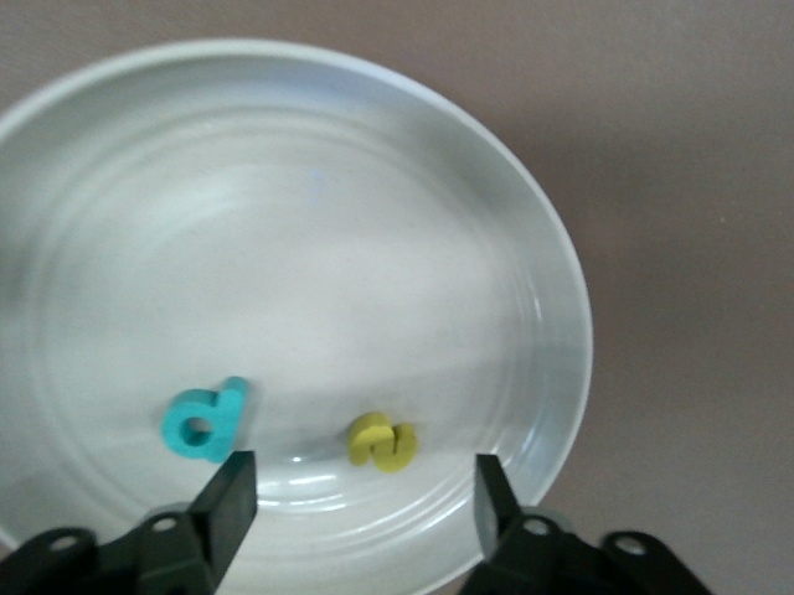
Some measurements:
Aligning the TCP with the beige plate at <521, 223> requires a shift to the right.
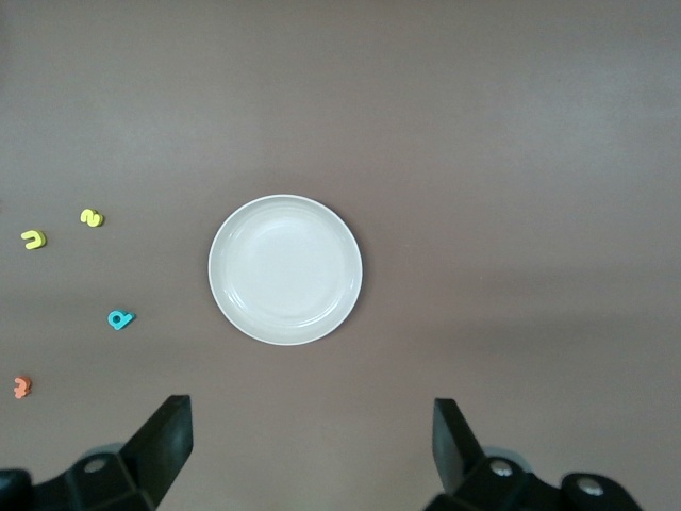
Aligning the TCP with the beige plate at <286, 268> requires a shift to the left.
